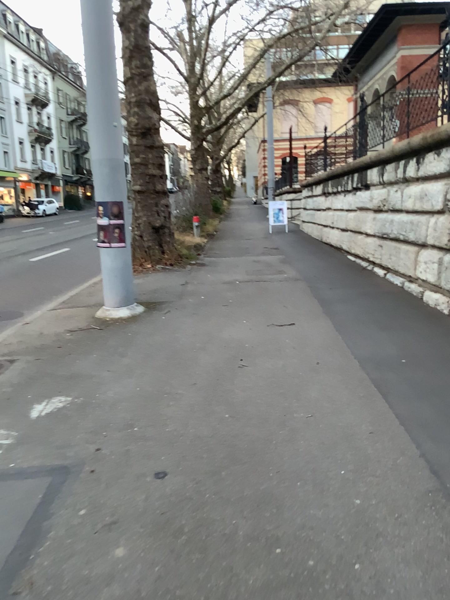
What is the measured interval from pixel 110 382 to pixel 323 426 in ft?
6.16

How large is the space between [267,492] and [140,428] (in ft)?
3.64

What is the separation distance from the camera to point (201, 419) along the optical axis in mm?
3428

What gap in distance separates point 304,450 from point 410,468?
1.95 ft

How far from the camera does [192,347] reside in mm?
4902

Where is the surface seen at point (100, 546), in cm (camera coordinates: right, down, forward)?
(-56, 115, 225)

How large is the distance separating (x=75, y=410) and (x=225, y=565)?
1966mm

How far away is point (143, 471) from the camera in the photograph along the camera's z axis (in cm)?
284

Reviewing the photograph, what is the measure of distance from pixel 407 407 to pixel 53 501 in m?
2.31

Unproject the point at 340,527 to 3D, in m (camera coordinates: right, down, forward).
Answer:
(0.53, 1.07, 2.27)

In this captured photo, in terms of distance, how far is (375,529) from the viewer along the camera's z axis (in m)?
2.24

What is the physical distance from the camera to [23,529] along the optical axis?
240 cm

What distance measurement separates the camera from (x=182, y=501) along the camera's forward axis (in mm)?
2533

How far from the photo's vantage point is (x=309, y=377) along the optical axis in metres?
4.03

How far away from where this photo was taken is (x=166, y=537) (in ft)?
7.49

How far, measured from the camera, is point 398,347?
4.56m

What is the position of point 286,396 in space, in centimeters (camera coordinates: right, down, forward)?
(47, 77, 372)
